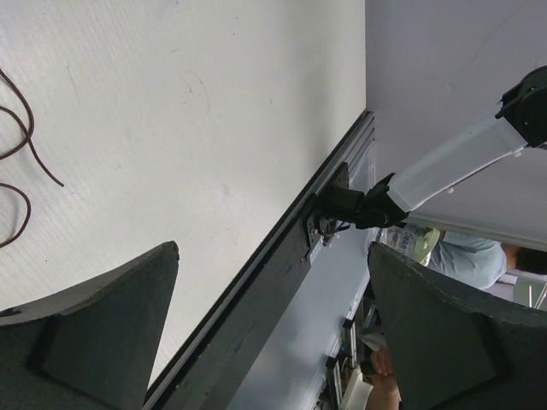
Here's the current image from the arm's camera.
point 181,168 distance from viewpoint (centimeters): 31.4
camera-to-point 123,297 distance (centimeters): 9.6
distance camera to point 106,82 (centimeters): 23.6
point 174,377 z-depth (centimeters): 36.4
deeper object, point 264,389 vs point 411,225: point 411,225
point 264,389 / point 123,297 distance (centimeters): 55.2
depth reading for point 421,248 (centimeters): 94.0
